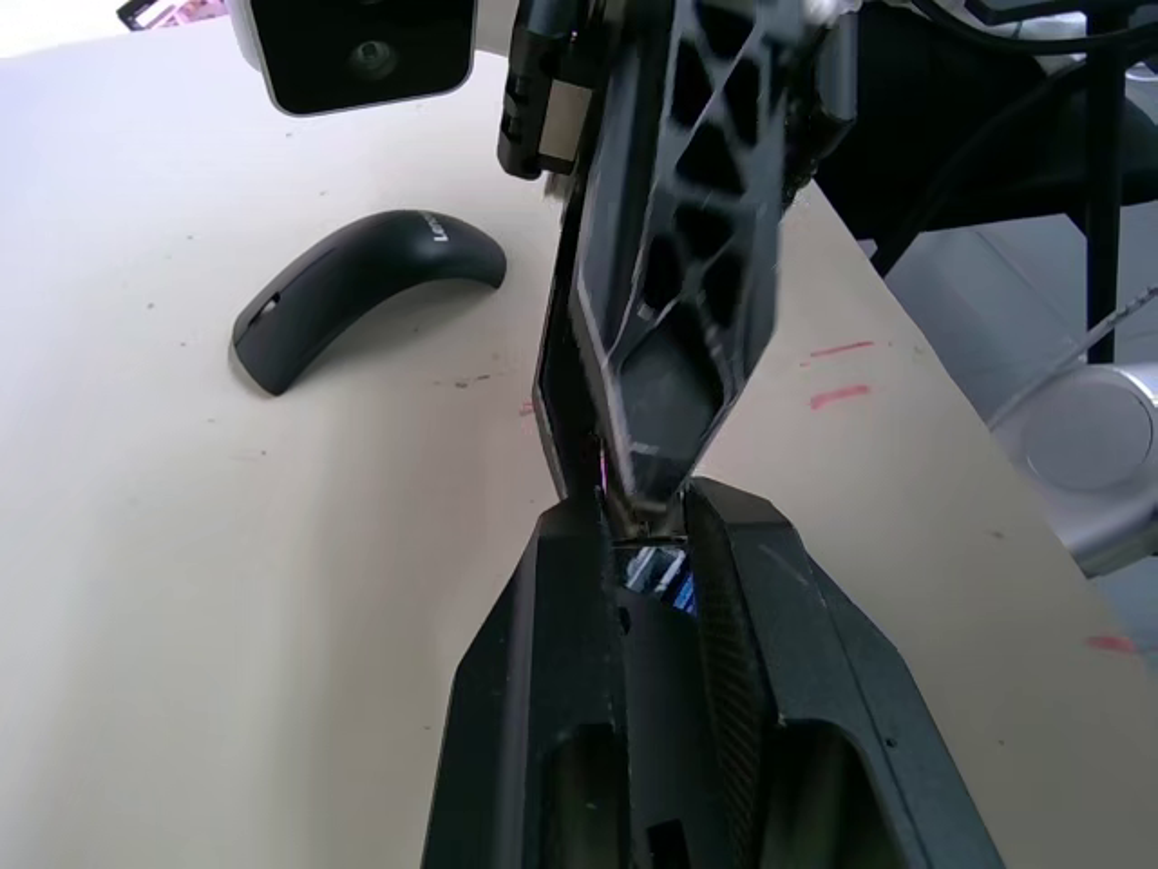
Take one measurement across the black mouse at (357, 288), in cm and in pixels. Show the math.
Actual span ~ 10.8 cm
Edges: (235, 349), (477, 229)
Span in the image = sqrt((477 - 235)**2 + (349 - 229)**2) = 270 px
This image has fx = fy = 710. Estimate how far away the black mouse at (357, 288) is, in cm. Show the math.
Distance = focal length * actual span / span in the image = 710 * 10.8 / 270 = 28.4 cm
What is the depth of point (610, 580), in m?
0.073
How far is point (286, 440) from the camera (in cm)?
25.9
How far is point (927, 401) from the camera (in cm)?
23.0
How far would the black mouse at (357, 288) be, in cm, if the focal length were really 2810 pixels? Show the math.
Distance = focal length * actual span / span in the image = 2810 * 10.8 / 270 = 112.4 cm
